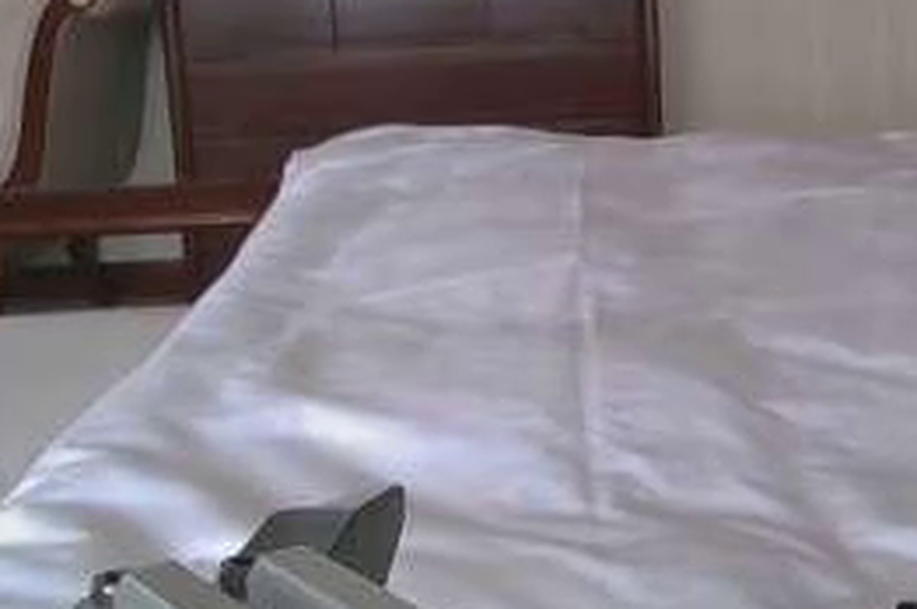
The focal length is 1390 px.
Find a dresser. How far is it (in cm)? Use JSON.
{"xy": [295, 54], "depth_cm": 320.6}
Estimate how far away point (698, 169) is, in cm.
147.1
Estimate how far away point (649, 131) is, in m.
3.318
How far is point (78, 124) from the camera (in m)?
3.108
